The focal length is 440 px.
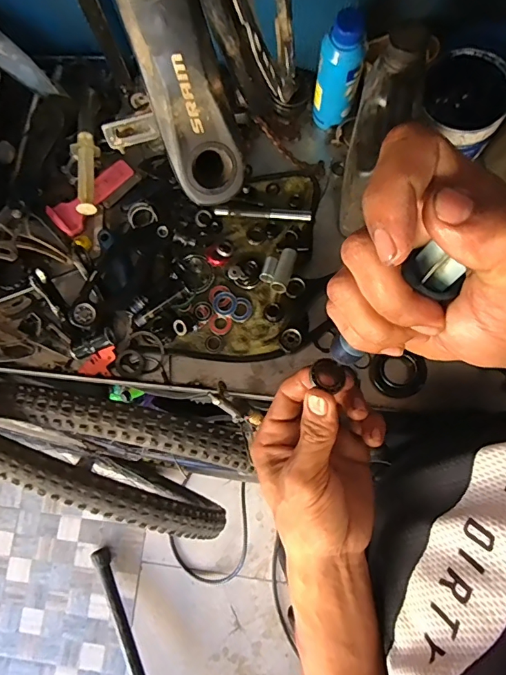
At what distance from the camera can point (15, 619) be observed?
50.89 inches

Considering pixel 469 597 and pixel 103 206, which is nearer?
pixel 469 597

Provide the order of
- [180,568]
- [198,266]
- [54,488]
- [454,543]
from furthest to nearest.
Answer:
[180,568] > [54,488] > [198,266] > [454,543]

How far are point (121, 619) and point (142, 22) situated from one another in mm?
1399

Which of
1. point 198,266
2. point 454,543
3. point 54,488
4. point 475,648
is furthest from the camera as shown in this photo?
point 54,488

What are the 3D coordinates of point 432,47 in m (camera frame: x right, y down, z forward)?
(0.201, -0.325, 0.498)

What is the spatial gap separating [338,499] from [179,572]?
3.907 feet

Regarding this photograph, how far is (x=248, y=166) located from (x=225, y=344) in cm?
23.8

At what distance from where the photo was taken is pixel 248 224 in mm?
570

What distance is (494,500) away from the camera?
0.277 m

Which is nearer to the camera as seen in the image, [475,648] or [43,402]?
[475,648]

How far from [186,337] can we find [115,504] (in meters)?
0.353

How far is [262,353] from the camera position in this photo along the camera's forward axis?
1.755 ft

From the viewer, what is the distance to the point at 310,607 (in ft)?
0.993

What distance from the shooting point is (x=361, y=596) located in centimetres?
31.0

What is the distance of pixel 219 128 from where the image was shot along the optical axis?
27.5 cm

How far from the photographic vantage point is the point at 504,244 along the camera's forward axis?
15.1 centimetres

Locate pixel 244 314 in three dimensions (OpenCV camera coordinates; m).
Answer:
(-0.011, -0.028, 0.546)

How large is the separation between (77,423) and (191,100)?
588mm

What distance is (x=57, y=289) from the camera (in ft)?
1.833

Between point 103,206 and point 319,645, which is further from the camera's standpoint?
point 103,206

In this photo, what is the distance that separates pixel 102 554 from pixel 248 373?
103.8cm

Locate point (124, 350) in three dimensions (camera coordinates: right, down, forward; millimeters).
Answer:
(-156, 15, 539)
